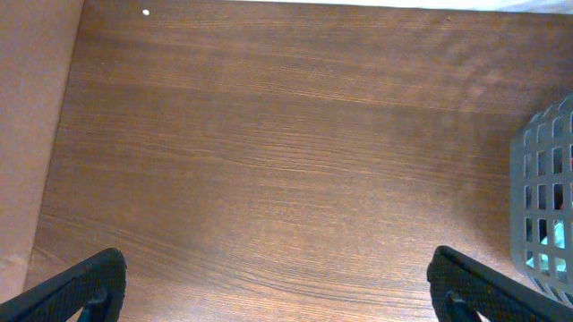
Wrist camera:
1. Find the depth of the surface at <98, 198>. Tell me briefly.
43.0 centimetres, roughly.
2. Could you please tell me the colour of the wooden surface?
Dark brown
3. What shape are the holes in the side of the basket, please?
The holes are roughly rectangular with rounded corners.
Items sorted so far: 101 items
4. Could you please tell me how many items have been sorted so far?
101 items
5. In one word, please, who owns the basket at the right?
Unknown
